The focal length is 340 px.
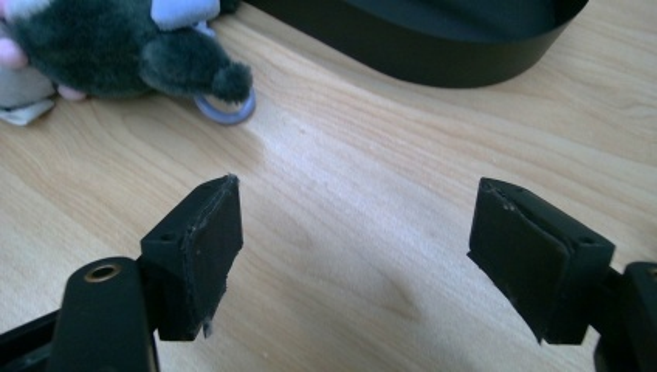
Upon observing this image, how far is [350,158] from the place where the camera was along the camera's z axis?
0.490 feet

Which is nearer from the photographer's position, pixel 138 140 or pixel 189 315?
pixel 189 315

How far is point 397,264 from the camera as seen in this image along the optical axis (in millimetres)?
130

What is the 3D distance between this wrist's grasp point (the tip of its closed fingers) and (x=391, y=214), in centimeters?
3.2

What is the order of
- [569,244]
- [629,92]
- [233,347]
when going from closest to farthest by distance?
[569,244]
[233,347]
[629,92]

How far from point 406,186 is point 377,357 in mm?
68

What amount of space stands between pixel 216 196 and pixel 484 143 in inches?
5.01

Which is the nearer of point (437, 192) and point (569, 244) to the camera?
point (569, 244)

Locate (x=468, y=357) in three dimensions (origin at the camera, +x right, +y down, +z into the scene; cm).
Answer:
(4.9, 6.0, 11.7)

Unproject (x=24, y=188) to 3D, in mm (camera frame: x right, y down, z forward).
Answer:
(-121, 1, 134)

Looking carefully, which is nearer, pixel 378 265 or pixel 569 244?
pixel 569 244

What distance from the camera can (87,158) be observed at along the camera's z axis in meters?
0.141

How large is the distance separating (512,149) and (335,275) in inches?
4.02

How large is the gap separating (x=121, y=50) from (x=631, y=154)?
8.91 inches

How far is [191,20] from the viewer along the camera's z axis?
12.5 cm

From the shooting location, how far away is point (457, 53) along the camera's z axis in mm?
150

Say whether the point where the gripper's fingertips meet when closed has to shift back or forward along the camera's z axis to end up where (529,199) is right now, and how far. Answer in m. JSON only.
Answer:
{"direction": "back", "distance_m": 0.031}

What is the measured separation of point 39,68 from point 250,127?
80mm

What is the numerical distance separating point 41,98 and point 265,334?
0.138 m

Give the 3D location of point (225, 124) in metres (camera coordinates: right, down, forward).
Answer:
(-0.047, -0.028, 0.153)

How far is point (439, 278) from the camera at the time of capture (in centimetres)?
12.9

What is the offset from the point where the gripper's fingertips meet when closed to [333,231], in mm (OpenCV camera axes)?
(-6, 12, 22)

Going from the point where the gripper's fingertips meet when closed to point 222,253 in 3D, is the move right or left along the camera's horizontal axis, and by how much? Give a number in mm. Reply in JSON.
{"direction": "left", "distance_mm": 35}

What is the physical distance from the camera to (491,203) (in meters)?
0.086

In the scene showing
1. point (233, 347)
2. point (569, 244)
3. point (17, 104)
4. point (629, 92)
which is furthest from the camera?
point (629, 92)

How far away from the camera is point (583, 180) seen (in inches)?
5.99

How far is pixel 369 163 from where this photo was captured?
0.488ft
